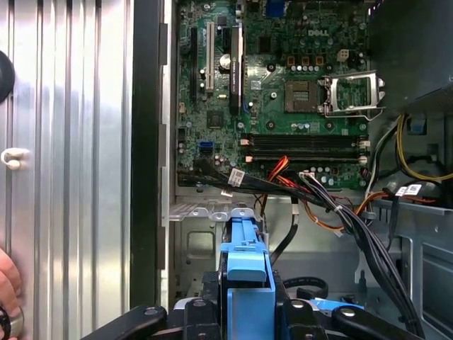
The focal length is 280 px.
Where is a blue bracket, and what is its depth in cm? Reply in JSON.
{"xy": [250, 306], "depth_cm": 12.1}
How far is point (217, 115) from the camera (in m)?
0.361
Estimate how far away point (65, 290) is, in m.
0.378
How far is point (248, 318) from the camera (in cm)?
12.1
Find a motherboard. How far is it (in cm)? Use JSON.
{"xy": [263, 63], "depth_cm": 36.2}
